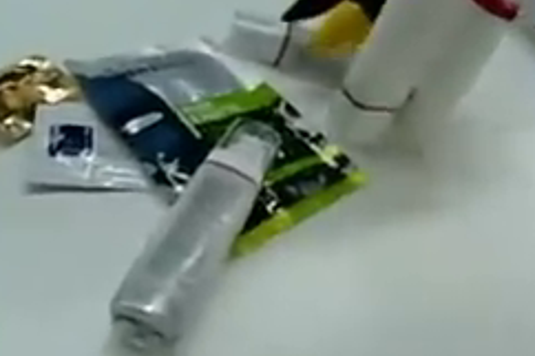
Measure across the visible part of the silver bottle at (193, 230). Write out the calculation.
True span ≈ 2.8 cm
Opposite edges: (168, 213), (229, 253)
Span in pixels = √((229 − 168)² + (253 − 213)²) = 73 px
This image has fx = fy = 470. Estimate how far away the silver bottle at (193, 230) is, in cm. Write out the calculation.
Depth = focal length × true span / span in pixels = 470 × 2.8 / 73 = 18.0 cm
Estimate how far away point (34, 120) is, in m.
0.22
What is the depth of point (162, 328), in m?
0.15
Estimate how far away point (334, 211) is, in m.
0.26
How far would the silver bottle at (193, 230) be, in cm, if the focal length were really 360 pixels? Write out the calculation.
Depth = focal length × true span / span in pixels = 360 × 2.8 / 73 = 13.8 cm
